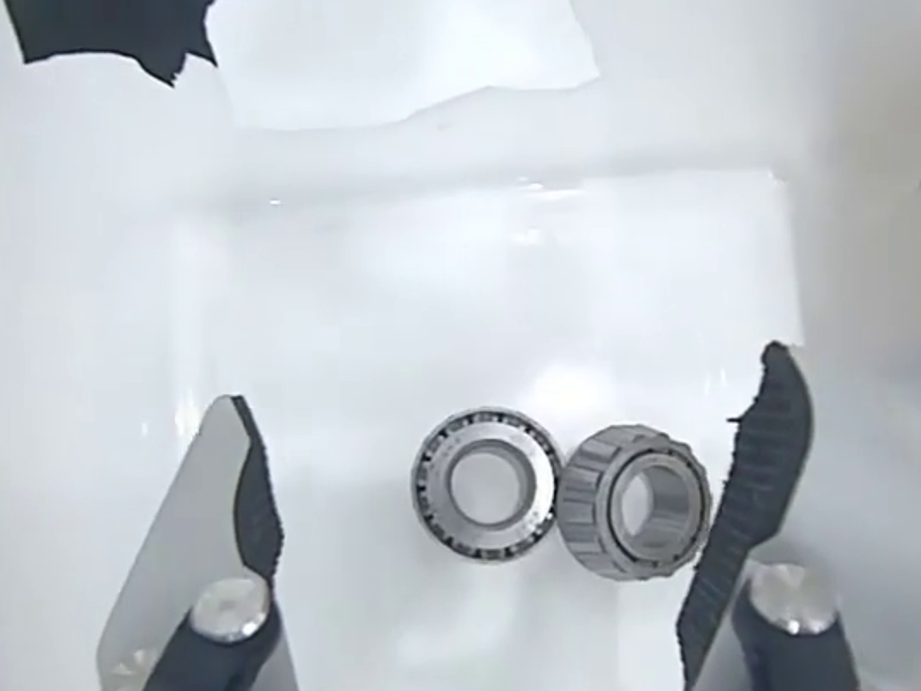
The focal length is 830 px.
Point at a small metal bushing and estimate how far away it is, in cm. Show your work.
Pixel: (637, 489)
Edges: (634, 426), (634, 578)
Size in the image = 578 - 426 = 152 px
True size ≈ 3.6 cm
Distance = focal length * true size / size in the image = 830 * 3.6 / 152 = 19.7 cm
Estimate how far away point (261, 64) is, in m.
0.162
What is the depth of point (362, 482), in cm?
21.9
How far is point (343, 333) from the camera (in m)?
0.223
